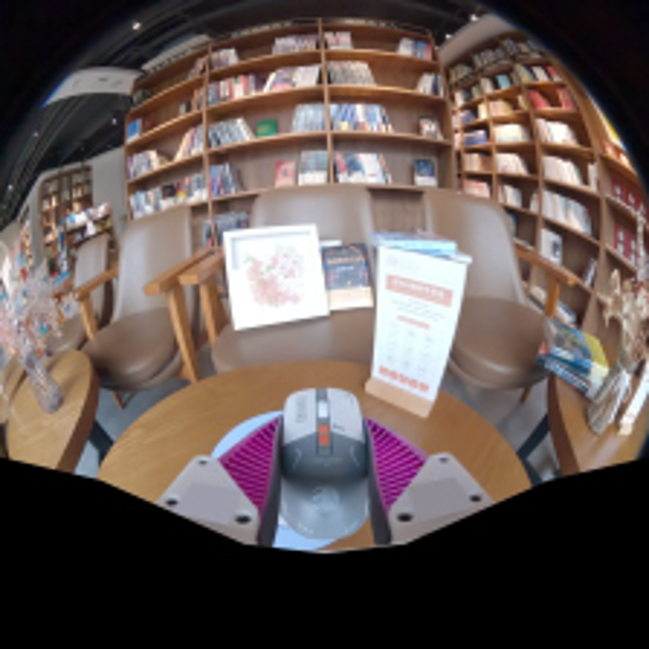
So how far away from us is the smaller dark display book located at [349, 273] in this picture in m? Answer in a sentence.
From where the picture was taken, the smaller dark display book located at [349, 273] is about 0.806 meters away.
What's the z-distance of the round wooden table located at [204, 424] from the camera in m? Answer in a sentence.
Looking through the camera, the round wooden table located at [204, 424] is about 0.319 meters away.
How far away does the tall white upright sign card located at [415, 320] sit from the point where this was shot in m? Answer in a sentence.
In camera coordinates, the tall white upright sign card located at [415, 320] has a depth of 0.289 meters.
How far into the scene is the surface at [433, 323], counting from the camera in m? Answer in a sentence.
The distance from the camera to the surface at [433, 323] is 0.274 meters.
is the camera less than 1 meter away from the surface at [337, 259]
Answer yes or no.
Yes.
